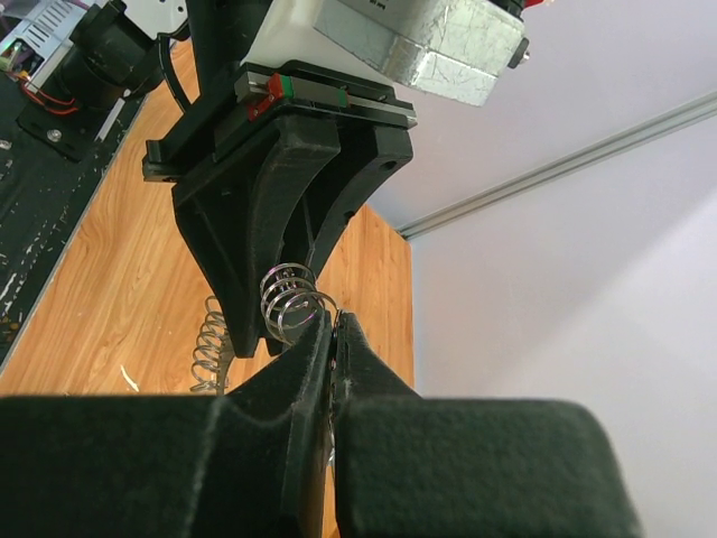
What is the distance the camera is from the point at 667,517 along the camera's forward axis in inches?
23.85

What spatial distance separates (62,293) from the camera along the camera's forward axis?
44.6cm

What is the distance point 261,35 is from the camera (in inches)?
5.11

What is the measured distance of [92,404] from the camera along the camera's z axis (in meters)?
0.033

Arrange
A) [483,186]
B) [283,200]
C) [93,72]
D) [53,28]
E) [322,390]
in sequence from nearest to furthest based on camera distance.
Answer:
[322,390] < [283,200] < [93,72] < [53,28] < [483,186]

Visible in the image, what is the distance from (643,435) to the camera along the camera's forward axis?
66.6 centimetres

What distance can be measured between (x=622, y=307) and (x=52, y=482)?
89.8cm

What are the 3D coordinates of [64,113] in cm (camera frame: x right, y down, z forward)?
(-33.7, -17.7, 50.0)

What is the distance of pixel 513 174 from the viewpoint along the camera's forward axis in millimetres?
1016

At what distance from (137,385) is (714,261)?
2.904 ft

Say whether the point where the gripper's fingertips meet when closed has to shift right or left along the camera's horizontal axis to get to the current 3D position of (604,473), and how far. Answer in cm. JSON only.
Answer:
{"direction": "right", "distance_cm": 2.4}

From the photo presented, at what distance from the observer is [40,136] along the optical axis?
18.62 inches

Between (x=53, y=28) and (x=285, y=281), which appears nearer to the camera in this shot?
(x=285, y=281)

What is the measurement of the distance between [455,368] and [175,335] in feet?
1.950

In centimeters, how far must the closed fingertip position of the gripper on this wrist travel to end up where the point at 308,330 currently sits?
2.5

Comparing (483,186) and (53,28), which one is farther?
(483,186)

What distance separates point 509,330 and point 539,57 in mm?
519

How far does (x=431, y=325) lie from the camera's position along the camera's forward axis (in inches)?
39.73

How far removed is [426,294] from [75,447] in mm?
1052

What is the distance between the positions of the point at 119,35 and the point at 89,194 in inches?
7.07

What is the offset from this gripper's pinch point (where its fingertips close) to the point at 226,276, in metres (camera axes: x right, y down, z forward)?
(-0.053, -0.015, 0.052)

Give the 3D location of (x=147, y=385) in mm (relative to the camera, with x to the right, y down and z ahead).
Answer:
(-233, 133, 485)

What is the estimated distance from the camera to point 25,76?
484mm

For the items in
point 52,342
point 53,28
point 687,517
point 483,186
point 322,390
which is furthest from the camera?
point 483,186

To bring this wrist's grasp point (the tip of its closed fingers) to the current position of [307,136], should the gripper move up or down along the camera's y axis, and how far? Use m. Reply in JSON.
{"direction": "up", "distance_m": 0.061}

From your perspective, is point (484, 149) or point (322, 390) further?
point (484, 149)

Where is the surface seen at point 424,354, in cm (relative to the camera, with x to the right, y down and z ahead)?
(15.6, 20.0, 98.4)
